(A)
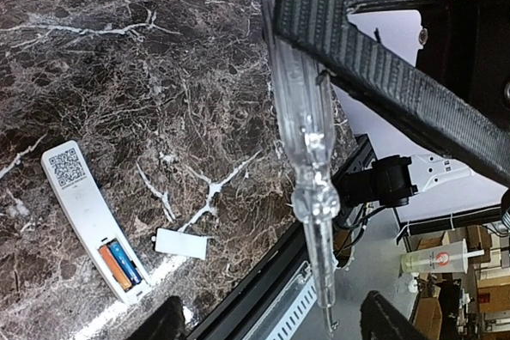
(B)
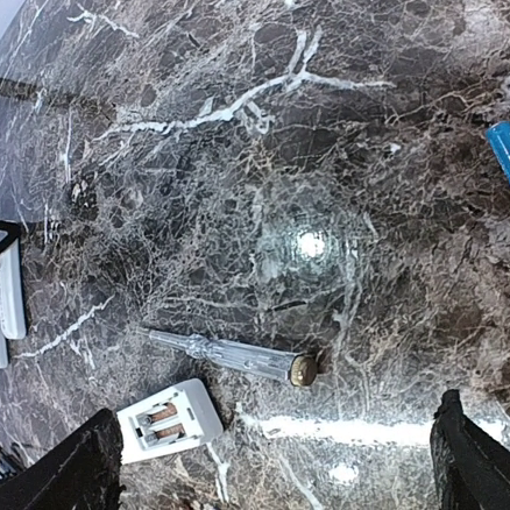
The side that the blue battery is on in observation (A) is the left.
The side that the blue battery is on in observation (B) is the right.
